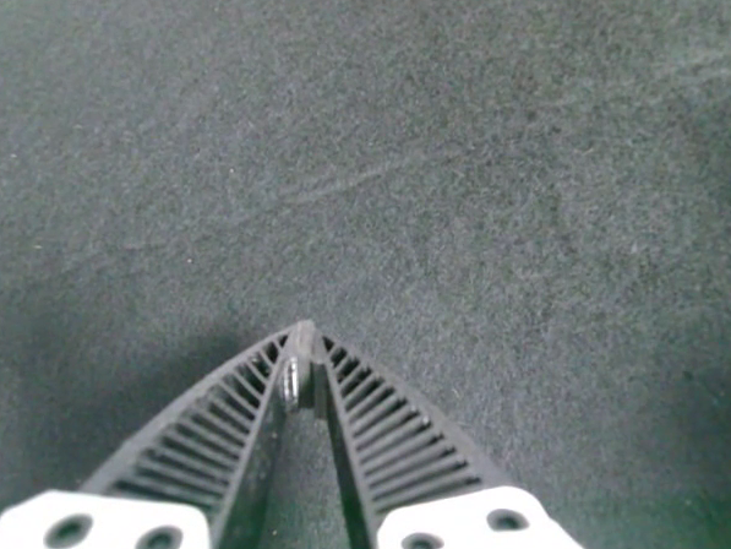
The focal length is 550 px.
Of point 290,450 and point 179,108, nearest the camera position is point 290,450.
Along the camera's viewing axis, point 4,147 is 20.3 centimetres out.
As far as I can tell, point 238,249 is 17.5 centimetres from the camera.
From where the picture was taken, point 566,493 is about 13.8 centimetres away.
Point 212,109 appears at a camera distance of 19.5 centimetres.
The 3D distance between point 4,147 and point 238,249 comes to 10.5 centimetres.
The camera sees point 303,242 at a depth of 17.2 centimetres.
